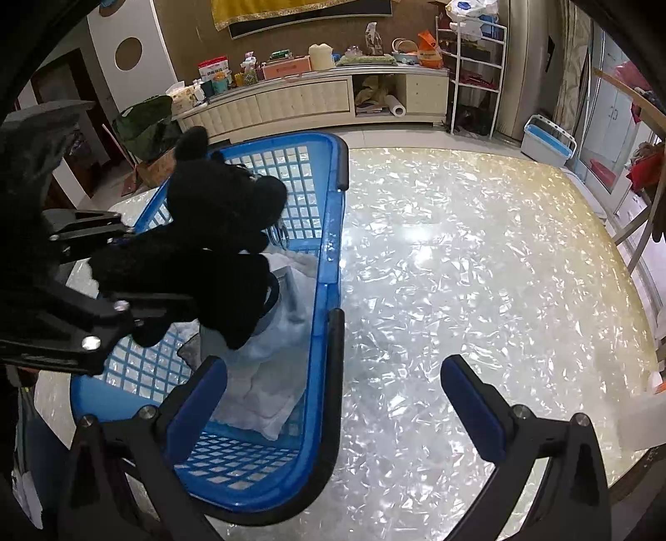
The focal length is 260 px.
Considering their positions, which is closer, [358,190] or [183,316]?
[183,316]

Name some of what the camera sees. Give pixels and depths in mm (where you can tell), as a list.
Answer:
- shiny pearl-patterned table (458, 270): 257 mm
- blue-and-white box (550, 141)
- low cabinet (299, 100): 1186 mm
- wire shelf (474, 74)
- basket (329, 258): 117 mm

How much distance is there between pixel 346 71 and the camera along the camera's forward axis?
3.392ft

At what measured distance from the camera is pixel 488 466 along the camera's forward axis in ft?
0.478

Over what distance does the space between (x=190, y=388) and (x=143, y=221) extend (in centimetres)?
17.5

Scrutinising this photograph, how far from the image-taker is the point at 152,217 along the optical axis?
17.8 centimetres

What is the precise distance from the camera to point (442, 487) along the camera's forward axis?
145 millimetres

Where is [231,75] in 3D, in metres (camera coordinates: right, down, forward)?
(-0.619, -1.239, 1.054)

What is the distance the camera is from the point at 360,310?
24.6cm

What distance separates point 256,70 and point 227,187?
1483 millimetres

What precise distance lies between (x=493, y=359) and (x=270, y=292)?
20.5cm

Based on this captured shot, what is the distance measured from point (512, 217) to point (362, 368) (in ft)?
0.975

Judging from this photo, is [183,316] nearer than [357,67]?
Yes

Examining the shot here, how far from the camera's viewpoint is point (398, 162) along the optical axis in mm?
382

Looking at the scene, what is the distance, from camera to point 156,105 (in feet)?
2.917

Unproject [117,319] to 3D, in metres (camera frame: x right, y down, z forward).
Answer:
(-0.106, 0.018, 0.090)

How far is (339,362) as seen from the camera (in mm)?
92

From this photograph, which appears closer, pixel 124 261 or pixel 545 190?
pixel 124 261
